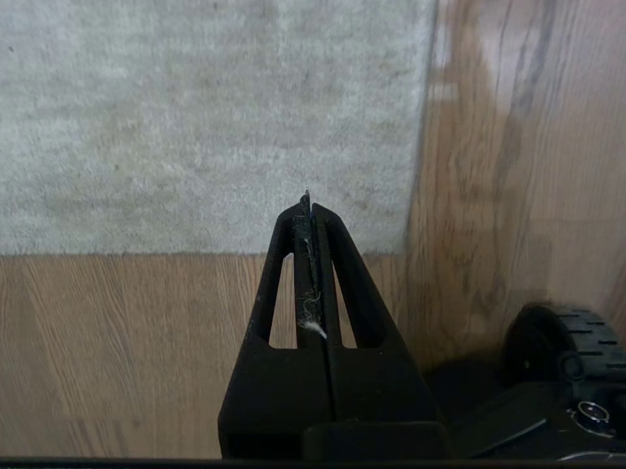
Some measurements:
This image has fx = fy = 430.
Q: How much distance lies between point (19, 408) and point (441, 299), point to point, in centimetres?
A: 65.0 centimeters
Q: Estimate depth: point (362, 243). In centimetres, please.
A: 51.5 centimeters
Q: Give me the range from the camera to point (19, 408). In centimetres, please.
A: 60.7 centimeters
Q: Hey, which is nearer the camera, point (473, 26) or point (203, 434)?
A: point (473, 26)
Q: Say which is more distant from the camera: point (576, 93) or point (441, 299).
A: point (441, 299)
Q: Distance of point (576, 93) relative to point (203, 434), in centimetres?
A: 66.3 centimeters
